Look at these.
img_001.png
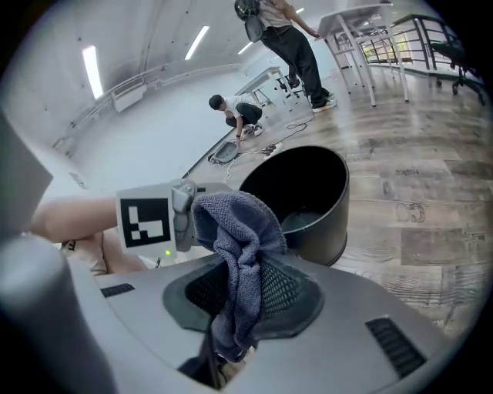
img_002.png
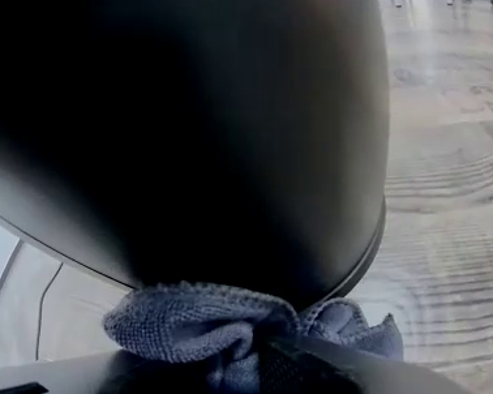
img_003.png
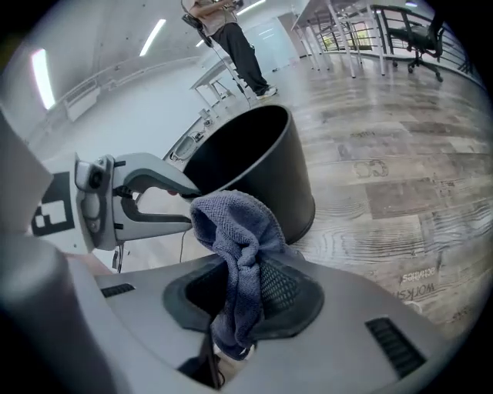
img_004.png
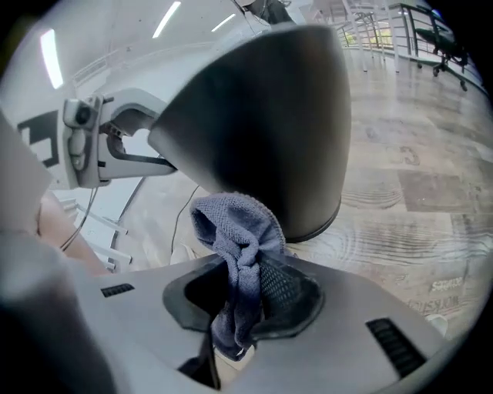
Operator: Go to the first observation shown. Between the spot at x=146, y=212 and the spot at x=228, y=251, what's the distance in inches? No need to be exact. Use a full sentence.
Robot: The real-world distance between the spot at x=146, y=212 and the spot at x=228, y=251 is approximately 4 inches.
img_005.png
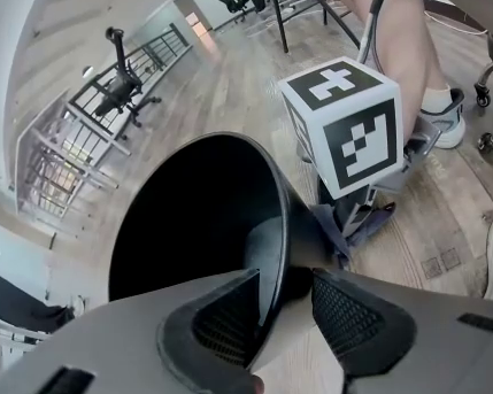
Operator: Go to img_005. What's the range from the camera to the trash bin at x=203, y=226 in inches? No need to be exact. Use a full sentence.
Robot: The camera sees the trash bin at x=203, y=226 at a depth of 9 inches.
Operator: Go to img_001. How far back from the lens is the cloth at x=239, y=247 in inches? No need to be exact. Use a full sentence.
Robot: From where the picture was taken, the cloth at x=239, y=247 is about 4 inches away.
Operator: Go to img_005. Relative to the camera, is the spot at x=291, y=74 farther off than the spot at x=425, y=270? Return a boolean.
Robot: True
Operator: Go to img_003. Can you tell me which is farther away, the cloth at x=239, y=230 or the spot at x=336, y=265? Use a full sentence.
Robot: Comparing the cloth at x=239, y=230 with the spot at x=336, y=265, the object at greater depth is the spot at x=336, y=265.
